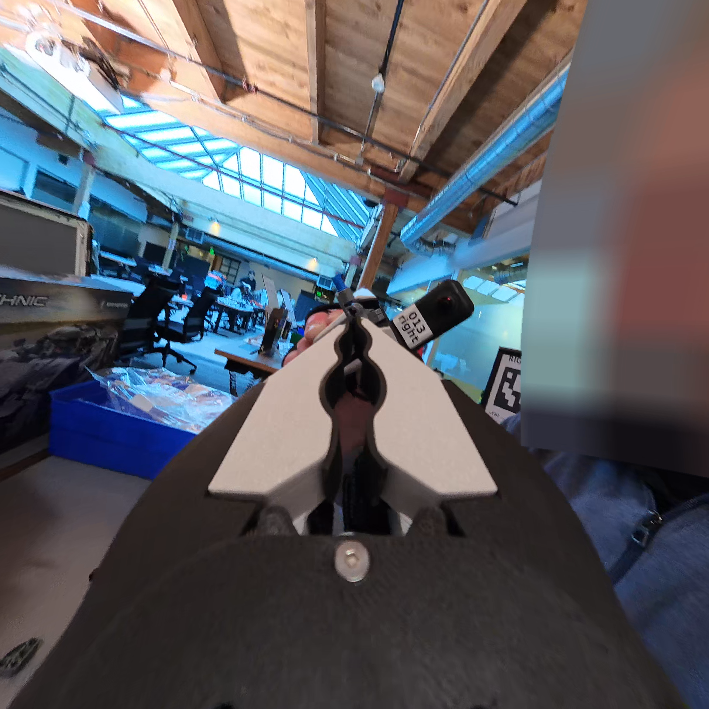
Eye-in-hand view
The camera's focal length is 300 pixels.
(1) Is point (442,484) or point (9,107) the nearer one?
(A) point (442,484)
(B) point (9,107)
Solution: A
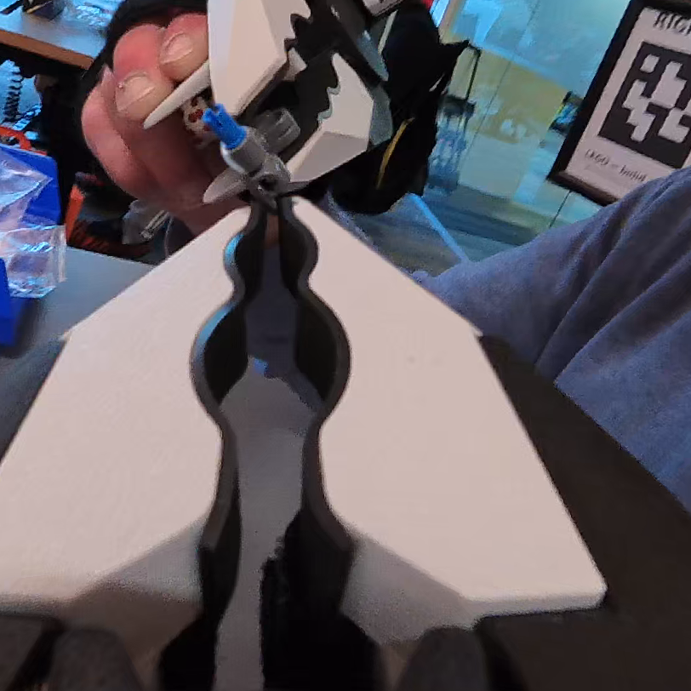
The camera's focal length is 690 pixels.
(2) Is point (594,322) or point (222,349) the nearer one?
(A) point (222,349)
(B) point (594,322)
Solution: A
